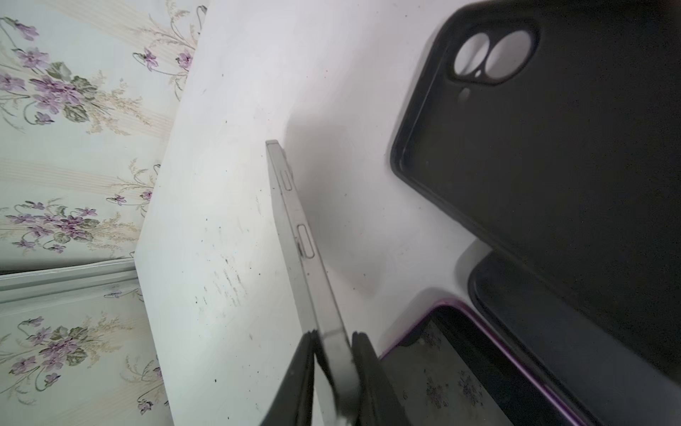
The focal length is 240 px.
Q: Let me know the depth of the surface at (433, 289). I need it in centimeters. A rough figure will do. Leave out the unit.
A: 13
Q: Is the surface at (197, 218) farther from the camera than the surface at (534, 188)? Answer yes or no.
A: Yes
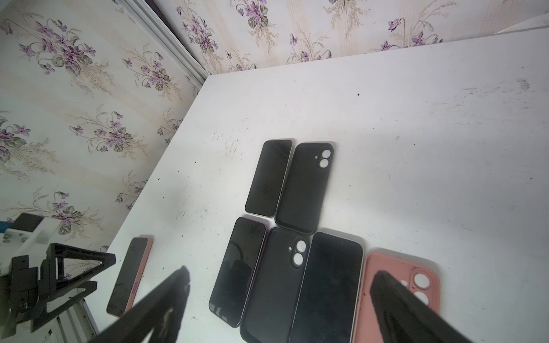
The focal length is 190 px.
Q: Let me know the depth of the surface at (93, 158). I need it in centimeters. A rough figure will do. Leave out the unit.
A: 53
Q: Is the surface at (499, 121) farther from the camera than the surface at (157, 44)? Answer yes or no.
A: No
